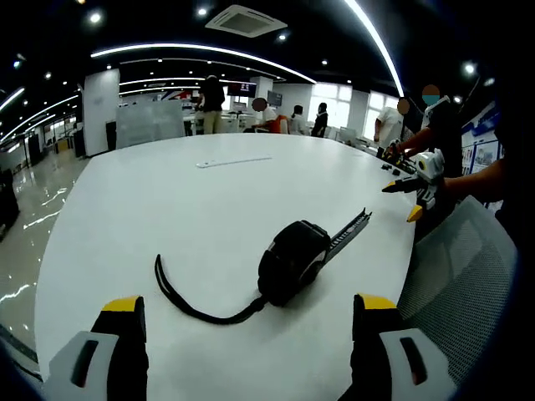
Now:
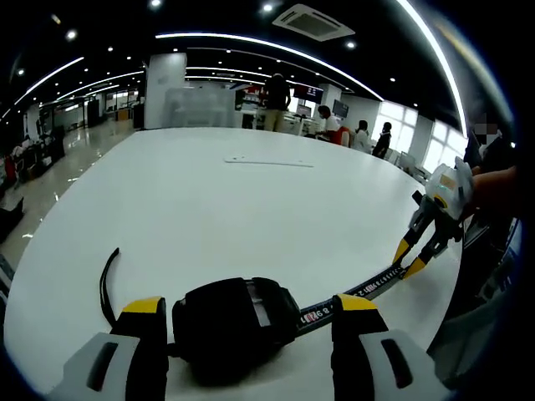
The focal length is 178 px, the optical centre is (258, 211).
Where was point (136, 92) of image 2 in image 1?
[73, 118]
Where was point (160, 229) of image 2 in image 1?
[183, 231]
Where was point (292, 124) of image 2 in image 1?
[230, 122]
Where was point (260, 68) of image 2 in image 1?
[191, 72]
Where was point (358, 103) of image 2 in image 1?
[290, 89]
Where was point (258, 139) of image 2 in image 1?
[214, 142]
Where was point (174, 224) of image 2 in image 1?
[192, 224]
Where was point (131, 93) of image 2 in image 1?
[67, 121]
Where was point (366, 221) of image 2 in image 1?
[329, 190]
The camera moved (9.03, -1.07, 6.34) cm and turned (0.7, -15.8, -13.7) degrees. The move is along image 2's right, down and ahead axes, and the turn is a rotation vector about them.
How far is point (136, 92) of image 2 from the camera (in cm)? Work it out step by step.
In image 1: (73, 118)
Lens distortion: too large to triangulate
Estimated depth: about 355.6 cm
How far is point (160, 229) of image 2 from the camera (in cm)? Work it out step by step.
In image 1: (183, 231)
Lens distortion: too large to triangulate
Estimated depth: about 22.4 cm
